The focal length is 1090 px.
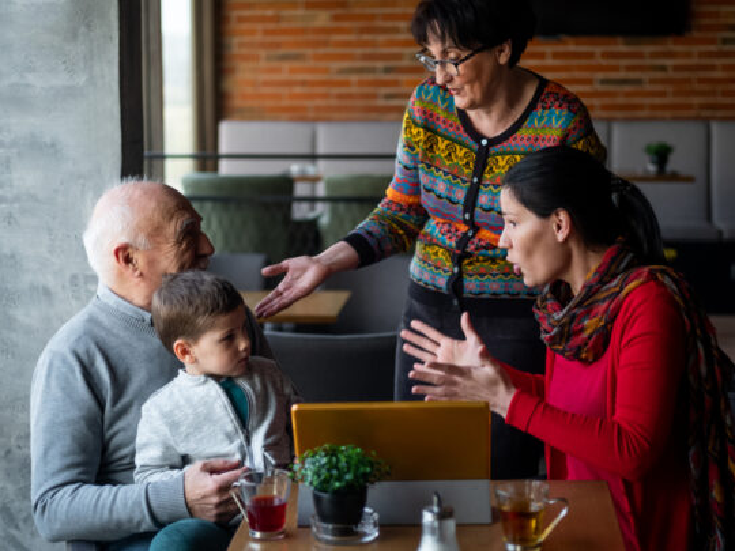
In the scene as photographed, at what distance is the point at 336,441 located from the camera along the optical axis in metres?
1.47

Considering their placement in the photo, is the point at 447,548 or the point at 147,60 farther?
the point at 147,60

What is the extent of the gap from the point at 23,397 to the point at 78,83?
681 millimetres

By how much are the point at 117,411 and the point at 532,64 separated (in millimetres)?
6374

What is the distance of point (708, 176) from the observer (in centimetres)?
757

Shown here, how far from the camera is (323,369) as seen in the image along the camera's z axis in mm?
2653

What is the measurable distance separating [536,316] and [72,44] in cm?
112

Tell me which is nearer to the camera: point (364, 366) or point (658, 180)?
point (364, 366)

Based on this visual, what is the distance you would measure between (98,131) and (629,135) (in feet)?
19.1

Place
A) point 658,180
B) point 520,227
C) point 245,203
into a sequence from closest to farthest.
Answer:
1. point 520,227
2. point 245,203
3. point 658,180

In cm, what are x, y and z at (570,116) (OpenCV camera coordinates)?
(42, -33, 222)

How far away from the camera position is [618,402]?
1748mm

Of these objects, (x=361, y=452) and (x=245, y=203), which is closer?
(x=361, y=452)

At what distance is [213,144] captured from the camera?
8.11 m

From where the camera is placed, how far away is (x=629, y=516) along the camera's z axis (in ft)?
5.85

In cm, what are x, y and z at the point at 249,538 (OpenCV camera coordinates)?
(-16, 36, 151)

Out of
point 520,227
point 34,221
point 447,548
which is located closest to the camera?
point 447,548

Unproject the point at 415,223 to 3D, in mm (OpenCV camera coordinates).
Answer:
(110, -117, 2479)

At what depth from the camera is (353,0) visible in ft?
25.9

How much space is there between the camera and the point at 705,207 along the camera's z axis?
24.9 ft

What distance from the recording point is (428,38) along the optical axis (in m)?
2.22

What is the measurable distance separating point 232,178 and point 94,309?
12.1ft

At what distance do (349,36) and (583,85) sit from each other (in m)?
1.73
